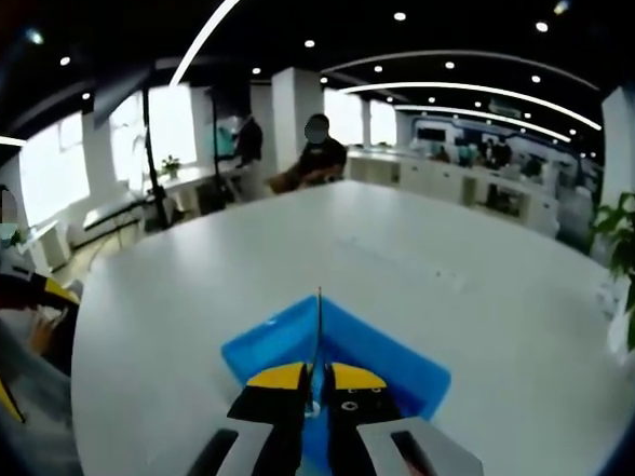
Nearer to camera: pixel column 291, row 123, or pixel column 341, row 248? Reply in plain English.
Of pixel column 341, row 248 and pixel column 291, row 123, the one nearer the lens is pixel column 341, row 248.
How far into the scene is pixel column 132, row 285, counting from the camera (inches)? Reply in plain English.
The distance between the camera and pixel column 132, row 285 comes out to 13.5 in.
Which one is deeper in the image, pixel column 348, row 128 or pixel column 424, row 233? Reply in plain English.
In this photo, of pixel column 424, row 233 and pixel column 348, row 128, the more distant one is pixel column 348, row 128.
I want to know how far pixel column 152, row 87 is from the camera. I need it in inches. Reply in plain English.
Looking through the camera, pixel column 152, row 87 is about 99.3 in away.
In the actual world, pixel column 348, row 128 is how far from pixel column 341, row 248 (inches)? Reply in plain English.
In the real scene, pixel column 348, row 128 and pixel column 341, row 248 are separated by 206.3 in, point to point.
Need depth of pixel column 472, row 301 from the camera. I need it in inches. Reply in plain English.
Pixel column 472, row 301 appears at a camera distance of 11.4 in.
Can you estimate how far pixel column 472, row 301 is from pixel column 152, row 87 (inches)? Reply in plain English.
The vector from pixel column 152, row 87 to pixel column 472, row 301 has a length of 184.6 in.
